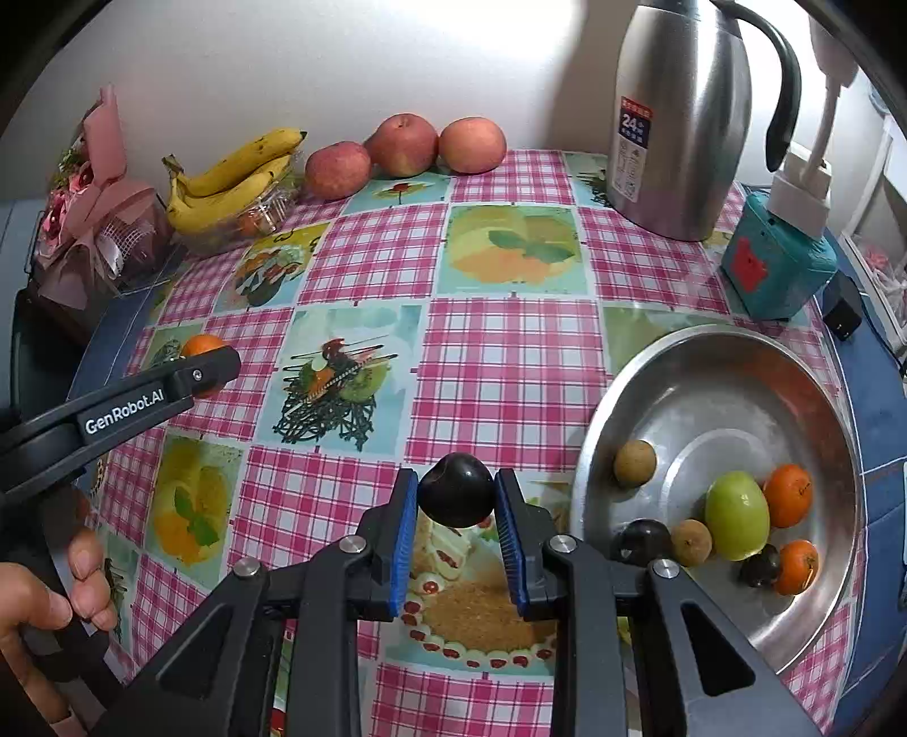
**how wide the dark plum is?**
2.7 cm

**the green fruit or the steel bowl nearer to camera**
the green fruit

**Which of the dark plum or the tangerine is the shorter distance from the camera?**
the dark plum

